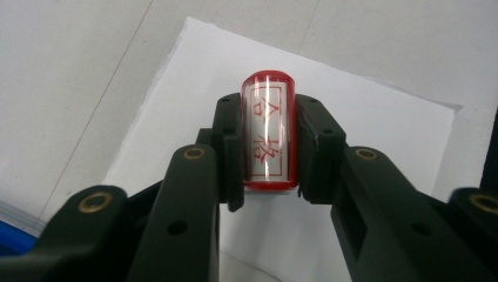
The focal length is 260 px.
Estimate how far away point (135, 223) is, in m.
0.069
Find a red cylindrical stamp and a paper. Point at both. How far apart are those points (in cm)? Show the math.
Red cylindrical stamp: at (268, 105), depth: about 10.1 cm
Paper: at (278, 236), depth: about 12.2 cm
Difference across the image: about 6.1 cm
Depth difference = 12.2 - 10.1 = 2.1 cm
Total distance = sqrt(difference across the image^2 + depth difference^2) = sqrt(6.1^2 + 2.1^2) = 6.5 cm
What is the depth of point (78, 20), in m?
0.148
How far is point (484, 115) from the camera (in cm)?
13.4
